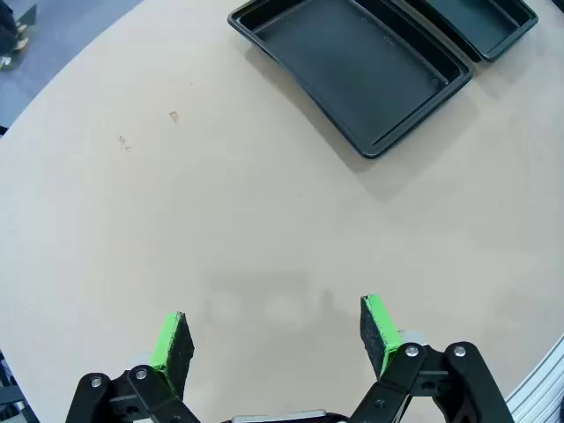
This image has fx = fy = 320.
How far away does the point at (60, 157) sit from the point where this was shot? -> 11 inches
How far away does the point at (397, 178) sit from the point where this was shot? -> 10 inches
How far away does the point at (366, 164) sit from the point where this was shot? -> 10 inches
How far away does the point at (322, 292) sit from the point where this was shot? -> 10 inches
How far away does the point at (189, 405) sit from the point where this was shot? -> 9 inches
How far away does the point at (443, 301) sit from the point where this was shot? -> 9 inches
